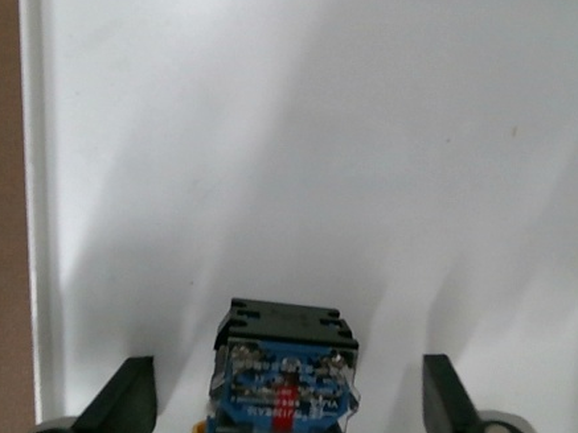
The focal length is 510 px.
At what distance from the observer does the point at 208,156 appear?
144mm

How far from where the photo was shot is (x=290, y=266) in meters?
0.152

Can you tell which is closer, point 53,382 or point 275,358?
point 275,358

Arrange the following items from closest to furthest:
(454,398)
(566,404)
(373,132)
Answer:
(454,398), (373,132), (566,404)

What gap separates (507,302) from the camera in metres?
0.159

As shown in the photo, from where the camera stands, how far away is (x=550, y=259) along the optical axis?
15.7cm

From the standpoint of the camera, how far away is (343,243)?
15.2 centimetres

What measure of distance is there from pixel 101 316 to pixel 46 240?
0.086 ft

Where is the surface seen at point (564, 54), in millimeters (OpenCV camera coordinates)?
(82, -48, 145)

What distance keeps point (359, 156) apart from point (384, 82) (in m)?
0.022

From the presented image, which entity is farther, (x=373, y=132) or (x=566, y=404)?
(x=566, y=404)

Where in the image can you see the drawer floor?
[333, 104]

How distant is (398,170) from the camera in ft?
0.487

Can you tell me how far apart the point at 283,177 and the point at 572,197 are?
90 millimetres

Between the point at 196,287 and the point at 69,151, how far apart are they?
2.02 inches

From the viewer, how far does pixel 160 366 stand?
0.156 metres

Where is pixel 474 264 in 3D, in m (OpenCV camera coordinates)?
(0.057, 0.015, 0.156)

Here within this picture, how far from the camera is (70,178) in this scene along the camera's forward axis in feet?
0.470
